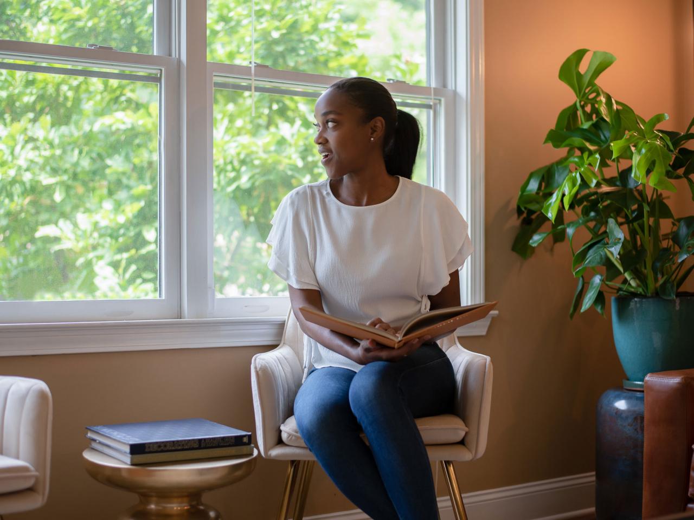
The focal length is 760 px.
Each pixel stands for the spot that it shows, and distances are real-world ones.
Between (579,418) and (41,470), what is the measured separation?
208 centimetres

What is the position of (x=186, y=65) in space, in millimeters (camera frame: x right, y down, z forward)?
(-490, -596, 2311)

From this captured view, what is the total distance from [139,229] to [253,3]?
0.83 meters

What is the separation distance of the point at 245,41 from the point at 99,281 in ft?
2.96

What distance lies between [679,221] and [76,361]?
6.43ft

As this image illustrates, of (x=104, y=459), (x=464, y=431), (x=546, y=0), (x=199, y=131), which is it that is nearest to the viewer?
(x=104, y=459)

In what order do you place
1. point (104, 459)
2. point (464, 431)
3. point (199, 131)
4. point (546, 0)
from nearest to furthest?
point (104, 459), point (464, 431), point (199, 131), point (546, 0)

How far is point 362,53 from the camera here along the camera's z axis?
8.77ft

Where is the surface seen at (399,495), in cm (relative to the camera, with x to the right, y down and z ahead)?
(11, 50, 161)

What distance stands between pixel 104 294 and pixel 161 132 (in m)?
0.52

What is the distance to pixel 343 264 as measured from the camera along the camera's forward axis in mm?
2012

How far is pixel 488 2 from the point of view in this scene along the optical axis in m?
2.76

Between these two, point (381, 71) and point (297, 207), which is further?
point (381, 71)

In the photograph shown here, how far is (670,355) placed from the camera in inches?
94.6

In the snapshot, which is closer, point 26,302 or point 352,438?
point 352,438

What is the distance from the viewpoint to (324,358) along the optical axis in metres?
2.02

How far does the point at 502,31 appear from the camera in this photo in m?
2.80

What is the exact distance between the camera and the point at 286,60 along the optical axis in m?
2.53

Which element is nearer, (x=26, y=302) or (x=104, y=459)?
(x=104, y=459)

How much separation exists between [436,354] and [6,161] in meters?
1.33

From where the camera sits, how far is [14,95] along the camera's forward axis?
2162mm

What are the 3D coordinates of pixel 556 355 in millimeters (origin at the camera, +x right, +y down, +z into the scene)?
(807, 366, 2908)

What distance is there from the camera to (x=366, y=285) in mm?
2002
